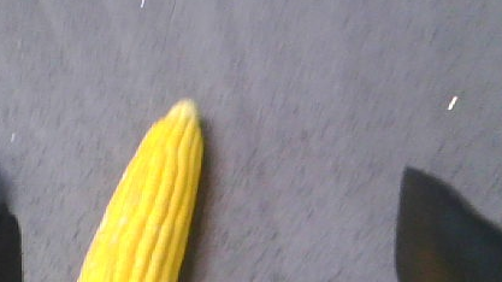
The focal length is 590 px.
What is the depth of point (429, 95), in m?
0.43
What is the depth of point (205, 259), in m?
0.36
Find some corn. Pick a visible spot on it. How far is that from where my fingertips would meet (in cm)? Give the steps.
Where the fingertips would meet: pixel (216, 238), depth ≈ 11.7 cm
Corn: pixel (128, 276), depth ≈ 30.3 cm
Ahead = object depth - fingertip depth = 30.3 - 11.7 = 18.6 cm
Right of the fingertips ≈ -4.0 cm
Down from the fingertips ≈ 7.0 cm
Total distance = √(ahead² + right² + down²) = √(18.6² + (-4.0)² + 7.0²) = 20.3 cm
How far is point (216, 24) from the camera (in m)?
0.56
